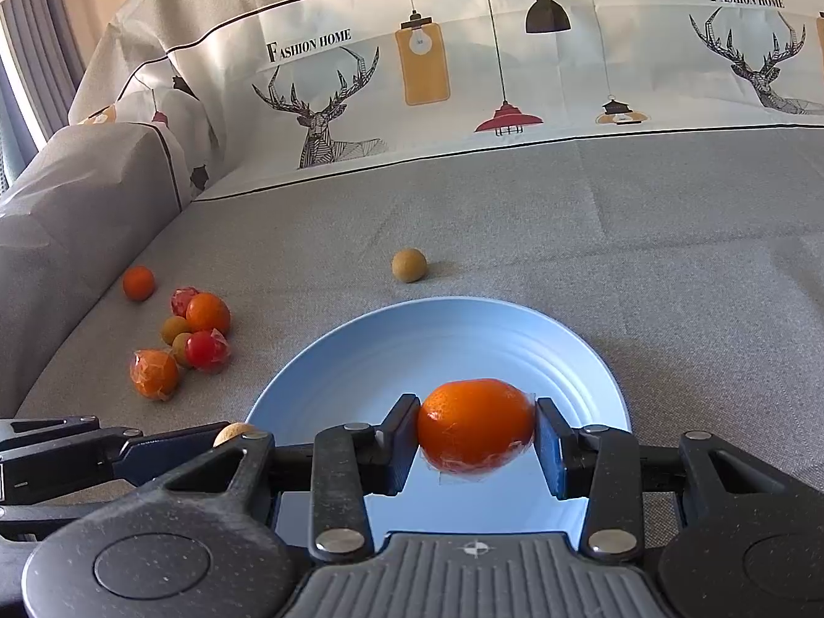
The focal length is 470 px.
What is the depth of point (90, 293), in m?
0.357
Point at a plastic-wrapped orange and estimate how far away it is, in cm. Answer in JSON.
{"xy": [476, 425], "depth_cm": 12.9}
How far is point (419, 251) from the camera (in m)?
0.348
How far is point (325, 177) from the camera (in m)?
0.521
